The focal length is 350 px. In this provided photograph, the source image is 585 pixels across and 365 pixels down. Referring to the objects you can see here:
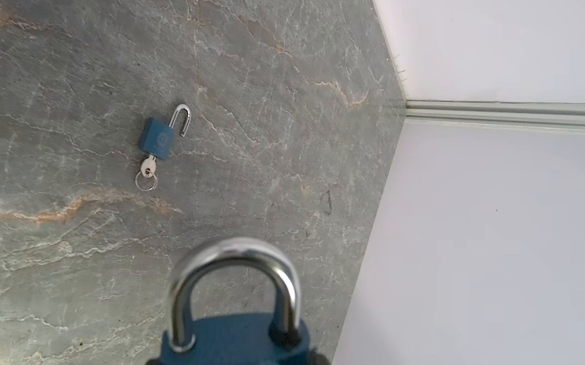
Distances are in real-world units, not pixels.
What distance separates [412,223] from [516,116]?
273 mm

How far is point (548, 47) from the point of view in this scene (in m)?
0.636

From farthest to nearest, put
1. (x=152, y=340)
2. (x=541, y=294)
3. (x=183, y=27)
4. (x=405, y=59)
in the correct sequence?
(x=405, y=59)
(x=541, y=294)
(x=152, y=340)
(x=183, y=27)

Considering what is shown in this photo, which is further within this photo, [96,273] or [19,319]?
[96,273]

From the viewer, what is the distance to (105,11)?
0.214 meters

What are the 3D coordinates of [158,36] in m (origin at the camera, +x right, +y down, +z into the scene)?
(-0.104, -0.105, 0.253)

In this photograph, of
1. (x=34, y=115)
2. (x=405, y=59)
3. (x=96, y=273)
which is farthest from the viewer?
(x=405, y=59)

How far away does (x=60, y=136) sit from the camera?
20.1 cm

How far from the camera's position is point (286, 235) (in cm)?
46.5

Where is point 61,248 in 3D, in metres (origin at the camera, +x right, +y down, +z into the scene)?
(-0.157, 0.042, 0.212)

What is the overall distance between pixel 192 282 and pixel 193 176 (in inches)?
9.45

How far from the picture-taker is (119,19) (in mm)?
224

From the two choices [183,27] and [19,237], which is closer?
[19,237]

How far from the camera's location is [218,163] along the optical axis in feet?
1.088

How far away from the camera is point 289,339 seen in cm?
8.4

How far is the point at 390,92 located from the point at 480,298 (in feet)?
1.235

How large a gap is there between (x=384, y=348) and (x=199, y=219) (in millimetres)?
509

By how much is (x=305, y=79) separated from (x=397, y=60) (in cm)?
37.4

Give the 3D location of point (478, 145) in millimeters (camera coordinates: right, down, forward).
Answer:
(357, -71, 780)

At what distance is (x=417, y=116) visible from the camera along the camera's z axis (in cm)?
83.7

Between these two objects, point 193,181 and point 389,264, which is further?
point 389,264

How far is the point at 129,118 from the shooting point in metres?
0.241

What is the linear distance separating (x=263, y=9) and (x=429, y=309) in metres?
0.576
